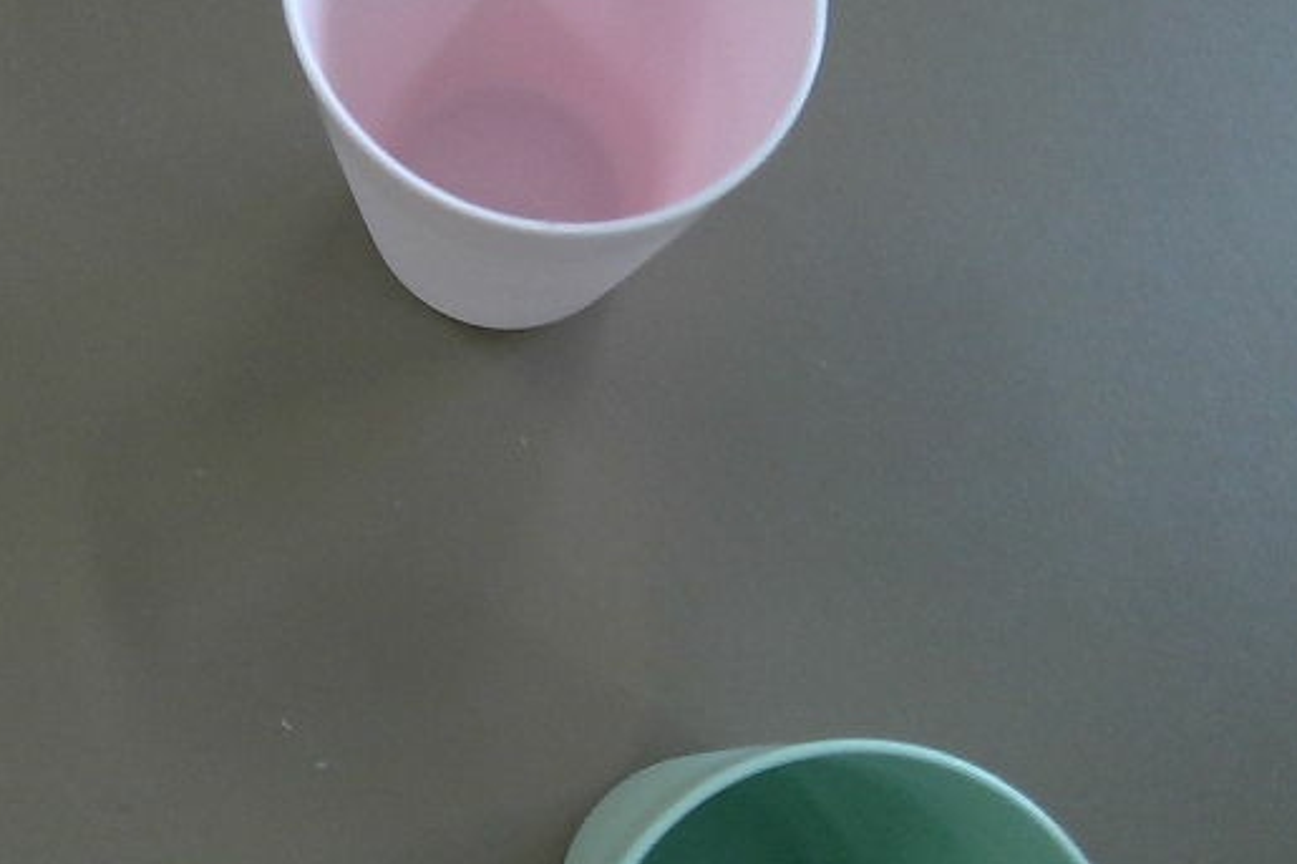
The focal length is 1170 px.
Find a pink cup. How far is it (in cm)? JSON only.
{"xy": [550, 74], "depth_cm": 23.7}
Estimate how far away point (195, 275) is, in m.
0.23
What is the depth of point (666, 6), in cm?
20.3
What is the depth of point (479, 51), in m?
0.23
